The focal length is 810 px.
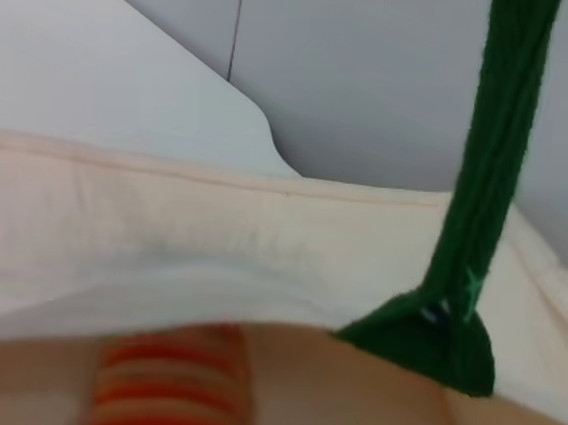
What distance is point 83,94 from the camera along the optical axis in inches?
19.00

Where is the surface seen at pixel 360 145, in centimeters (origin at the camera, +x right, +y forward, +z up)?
(4.5, 48.1, 4.0)

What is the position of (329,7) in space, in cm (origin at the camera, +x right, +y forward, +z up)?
(2.6, 46.2, 11.5)

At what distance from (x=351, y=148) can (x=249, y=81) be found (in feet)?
0.30

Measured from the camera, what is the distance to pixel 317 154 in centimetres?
51.1

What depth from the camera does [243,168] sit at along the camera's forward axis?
1.501 feet

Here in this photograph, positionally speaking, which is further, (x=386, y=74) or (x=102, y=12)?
(x=102, y=12)

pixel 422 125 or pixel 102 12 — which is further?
pixel 102 12

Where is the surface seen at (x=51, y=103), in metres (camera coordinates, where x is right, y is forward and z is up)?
(-0.133, 0.467, 0.062)

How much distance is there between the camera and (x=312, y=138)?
50.9cm

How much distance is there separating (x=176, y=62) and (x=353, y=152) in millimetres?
138

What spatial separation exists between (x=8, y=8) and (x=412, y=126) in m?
0.28

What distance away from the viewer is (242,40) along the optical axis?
1.721 ft

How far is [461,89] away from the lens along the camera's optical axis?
413 millimetres

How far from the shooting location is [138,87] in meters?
0.50

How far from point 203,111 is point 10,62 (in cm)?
11.8

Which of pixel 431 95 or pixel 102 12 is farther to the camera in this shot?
pixel 102 12

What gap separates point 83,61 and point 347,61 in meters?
0.17

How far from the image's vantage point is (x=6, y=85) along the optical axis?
0.47 meters

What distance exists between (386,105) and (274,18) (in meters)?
0.09

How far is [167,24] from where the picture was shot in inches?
22.64
